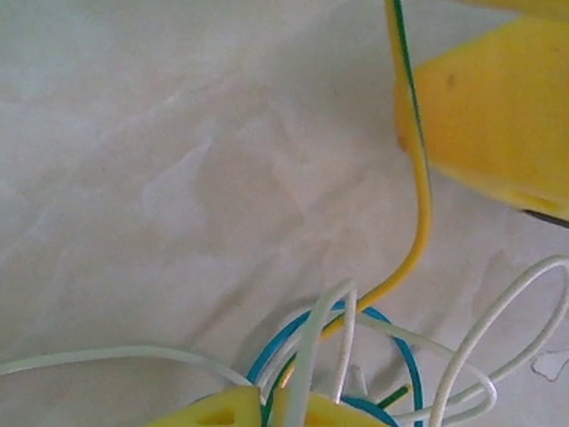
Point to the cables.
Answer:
(351, 342)

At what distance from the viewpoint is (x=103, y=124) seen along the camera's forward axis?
122 mm

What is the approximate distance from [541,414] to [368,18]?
10.8 centimetres

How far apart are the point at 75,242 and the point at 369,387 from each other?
0.070 metres

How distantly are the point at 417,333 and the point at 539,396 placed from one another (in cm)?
3.7

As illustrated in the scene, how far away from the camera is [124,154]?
0.122 meters

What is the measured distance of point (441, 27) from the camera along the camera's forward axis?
160 mm

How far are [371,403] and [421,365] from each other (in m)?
0.017

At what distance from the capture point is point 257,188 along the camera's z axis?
0.131m

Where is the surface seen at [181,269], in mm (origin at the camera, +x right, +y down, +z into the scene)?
(-21, 12, 121)

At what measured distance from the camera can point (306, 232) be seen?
0.133 meters

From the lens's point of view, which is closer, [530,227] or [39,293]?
[39,293]

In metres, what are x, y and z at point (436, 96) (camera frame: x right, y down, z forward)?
(0.027, -0.021, 0.106)

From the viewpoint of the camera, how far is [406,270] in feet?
0.461

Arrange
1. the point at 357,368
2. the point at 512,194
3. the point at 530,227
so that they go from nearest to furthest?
the point at 512,194
the point at 357,368
the point at 530,227

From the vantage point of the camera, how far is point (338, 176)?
0.139 m

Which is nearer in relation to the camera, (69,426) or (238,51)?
(69,426)

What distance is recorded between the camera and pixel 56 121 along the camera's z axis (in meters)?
0.118
